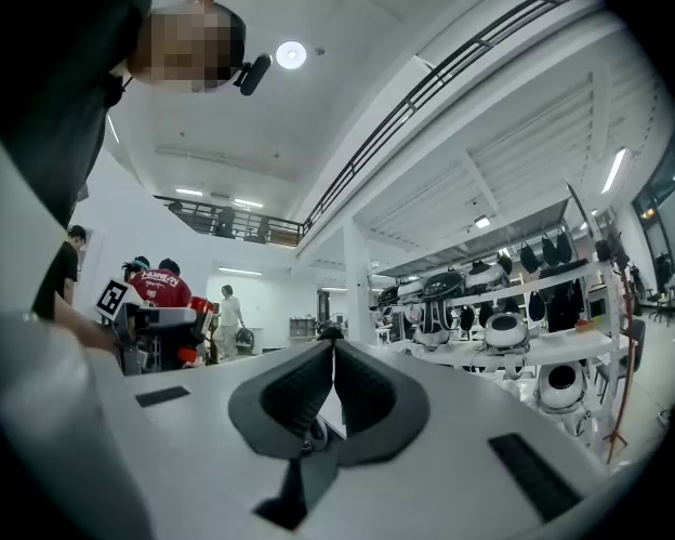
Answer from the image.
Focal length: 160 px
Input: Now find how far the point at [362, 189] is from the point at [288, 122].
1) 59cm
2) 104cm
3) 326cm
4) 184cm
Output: 3
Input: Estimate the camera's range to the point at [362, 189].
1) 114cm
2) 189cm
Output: 2
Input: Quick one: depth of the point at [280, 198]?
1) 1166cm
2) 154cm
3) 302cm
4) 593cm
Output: 4
